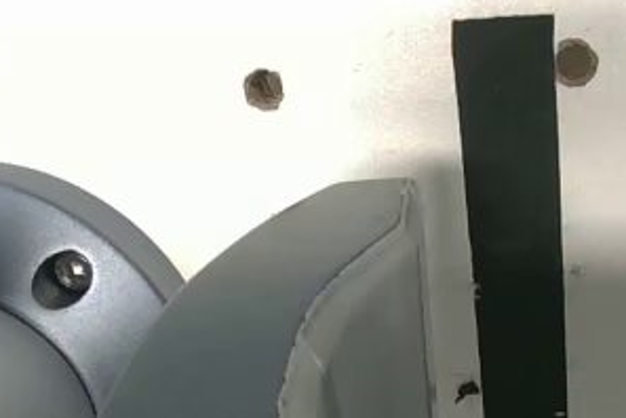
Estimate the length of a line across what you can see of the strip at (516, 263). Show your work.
Actual size ≈ 1.9 cm
Opposite edges: (472, 266), (561, 261)
Size in pixels = √((561 − 472)² + (266 − 261)²) = 89 px
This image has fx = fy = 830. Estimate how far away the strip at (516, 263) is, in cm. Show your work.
Depth = focal length × actual size ÷ size in pixels = 830 × 1.9 ÷ 89 = 17.7 cm
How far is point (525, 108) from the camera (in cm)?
16.8
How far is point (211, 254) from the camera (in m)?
0.191
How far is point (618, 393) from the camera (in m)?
0.192
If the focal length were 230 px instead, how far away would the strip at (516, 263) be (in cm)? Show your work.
Depth = focal length × actual size ÷ size in pixels = 230 × 1.9 ÷ 89 = 4.9 cm
